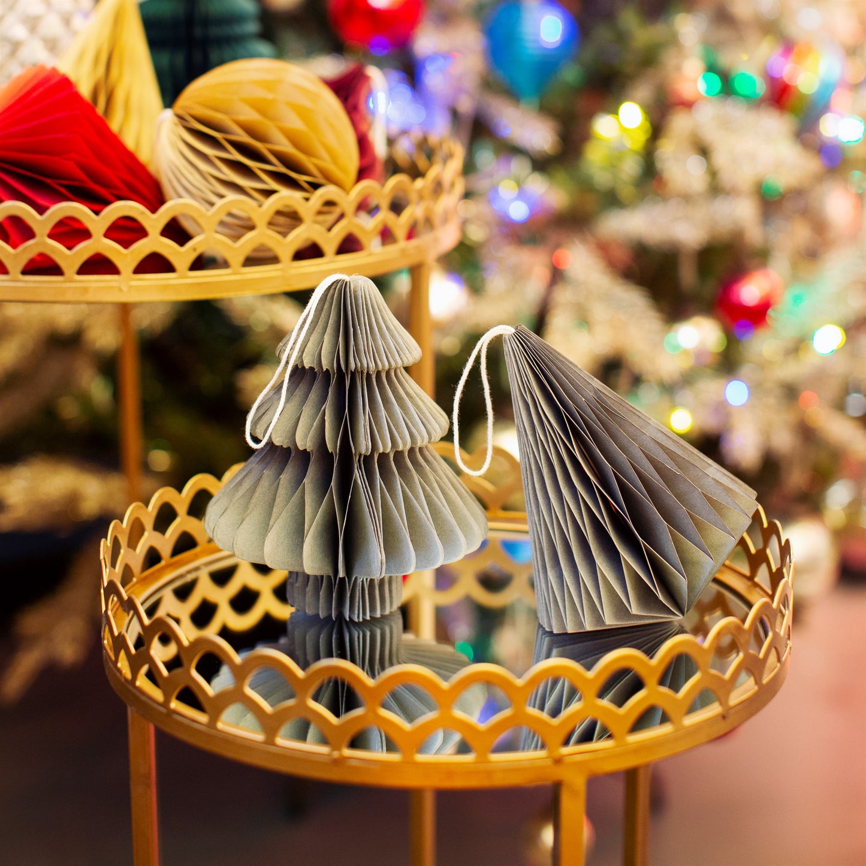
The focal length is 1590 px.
Let's figure out how wide the gold honeycomb paper ball is.
1. 4.3 cm
2. 1.4 cm
3. 7.5 cm
4. 2.4 cm
3
What does the grey paper honeycomb tree ornament located at (347, 464) measure lengthwise?
1. 11.6 cm
2. 20.4 cm
1
How long does the white string hanging loop located at (287, 362) measure from end to end?
1. 13.4 cm
2. 27.6 cm
3. 6.5 cm
4. 56.8 cm
3
